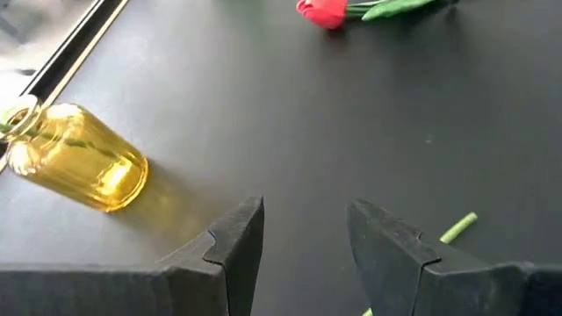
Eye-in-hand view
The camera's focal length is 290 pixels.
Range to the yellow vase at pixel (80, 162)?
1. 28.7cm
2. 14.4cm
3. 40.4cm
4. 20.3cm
4
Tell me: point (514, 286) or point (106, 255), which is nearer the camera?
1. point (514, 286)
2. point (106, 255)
1
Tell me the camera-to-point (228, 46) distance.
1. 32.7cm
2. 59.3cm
1
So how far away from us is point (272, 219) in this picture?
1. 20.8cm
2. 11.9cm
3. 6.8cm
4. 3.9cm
1
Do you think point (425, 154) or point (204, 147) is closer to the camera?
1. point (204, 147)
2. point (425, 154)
2
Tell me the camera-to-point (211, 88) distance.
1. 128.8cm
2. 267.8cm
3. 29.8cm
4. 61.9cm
3
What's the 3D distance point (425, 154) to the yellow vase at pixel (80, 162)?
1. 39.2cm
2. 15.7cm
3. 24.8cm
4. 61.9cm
3
